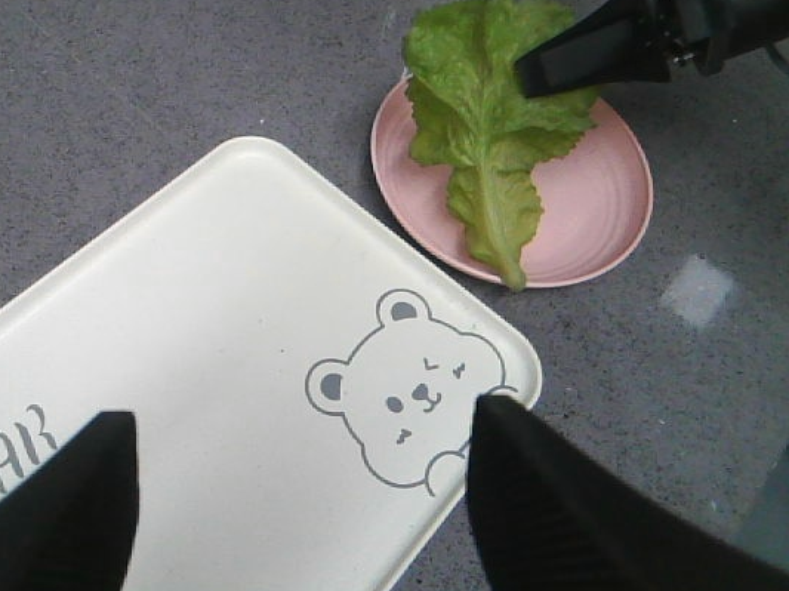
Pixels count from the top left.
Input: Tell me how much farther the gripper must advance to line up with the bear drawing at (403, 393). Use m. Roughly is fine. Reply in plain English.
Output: In the pointing direction, the distance still to close between the jaws and the bear drawing at (403, 393) is 0.28 metres.
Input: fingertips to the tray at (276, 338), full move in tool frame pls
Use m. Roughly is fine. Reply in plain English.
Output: In the end effector's own frame, reaching the tray at (276, 338) takes a move of 0.01 metres left, 0.14 metres down and 0.30 metres forward.
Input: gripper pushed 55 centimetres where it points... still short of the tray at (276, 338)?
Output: No
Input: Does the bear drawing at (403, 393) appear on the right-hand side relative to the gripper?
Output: Yes
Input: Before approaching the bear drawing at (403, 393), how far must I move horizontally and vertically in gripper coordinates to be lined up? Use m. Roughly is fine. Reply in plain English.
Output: The sideways and vertical offset from the gripper's axis to the bear drawing at (403, 393) is 0.07 metres right and 0.16 metres down.
